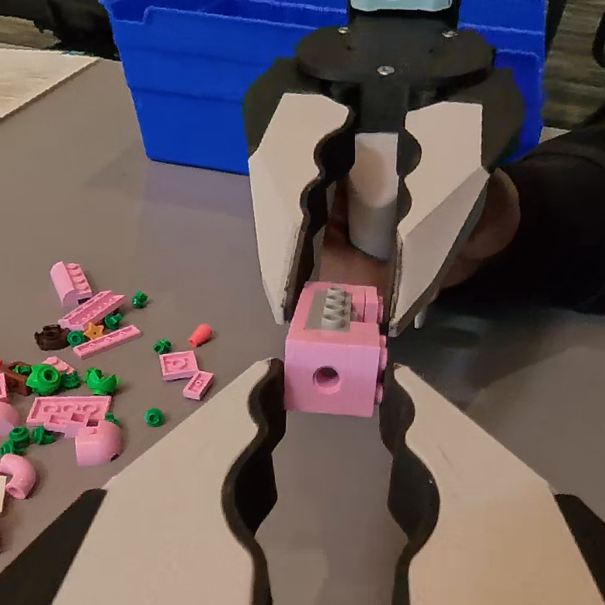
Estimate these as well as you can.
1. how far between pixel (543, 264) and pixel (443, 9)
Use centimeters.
approx 13.8 centimeters
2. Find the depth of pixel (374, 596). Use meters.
I'd say 0.195 meters.
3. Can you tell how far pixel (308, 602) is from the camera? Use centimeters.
Around 19.4 centimeters.
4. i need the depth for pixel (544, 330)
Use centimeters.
Approximately 33.5 centimeters.
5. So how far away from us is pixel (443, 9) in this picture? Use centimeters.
That's 26.5 centimeters.
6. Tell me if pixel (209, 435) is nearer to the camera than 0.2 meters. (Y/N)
Y
